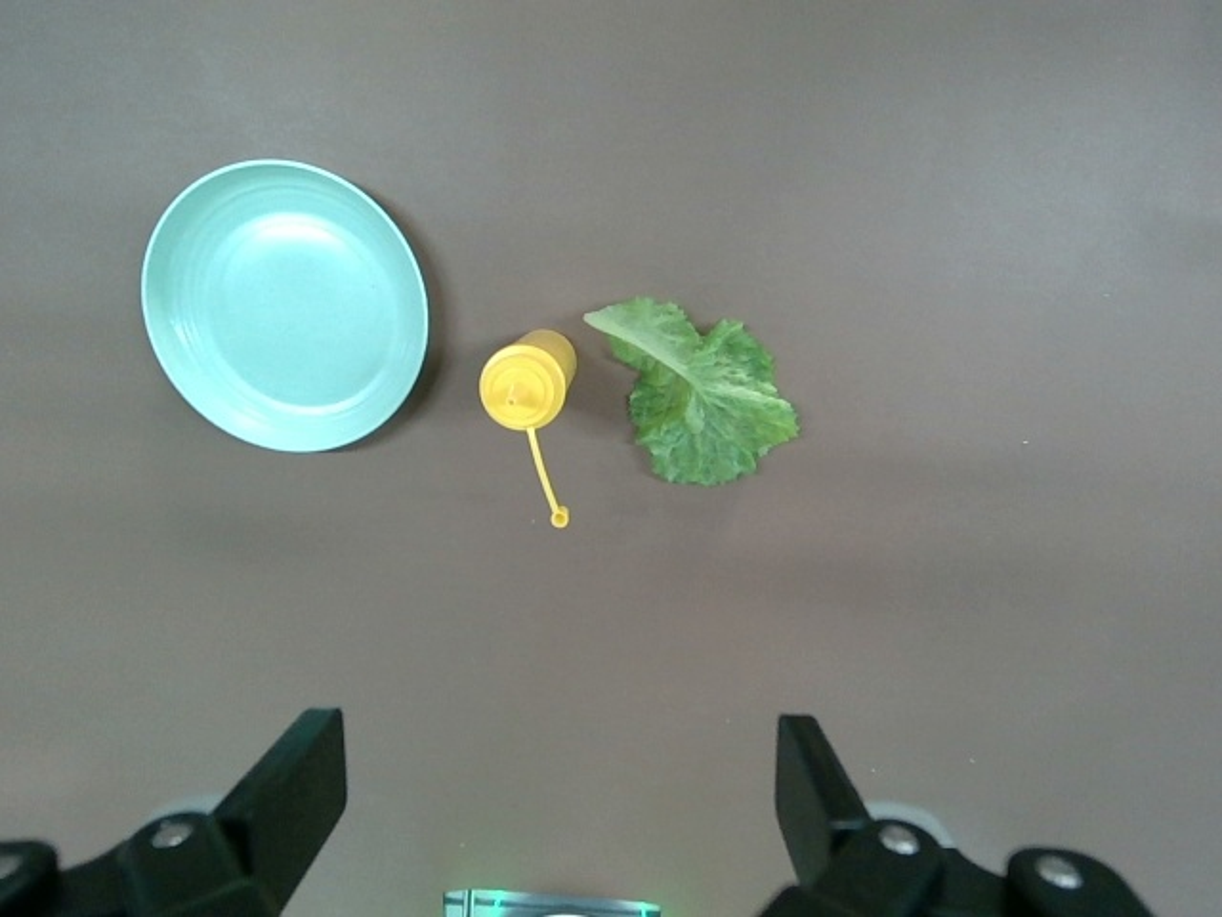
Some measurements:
The real-world width of the mint-green plate is close to 19.8 centimetres.
In the depth comparison of the yellow bottle and the lettuce leaf, the closer one is the yellow bottle.
In this image, the depth of the mint-green plate is roughly 53.0 centimetres.
